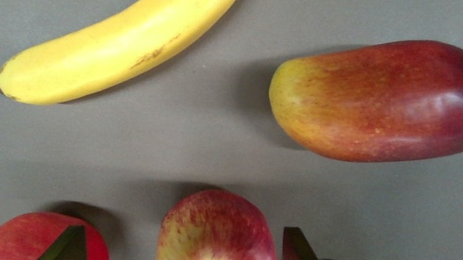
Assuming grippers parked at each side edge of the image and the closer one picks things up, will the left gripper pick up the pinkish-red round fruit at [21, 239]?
Yes
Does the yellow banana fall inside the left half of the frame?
Yes
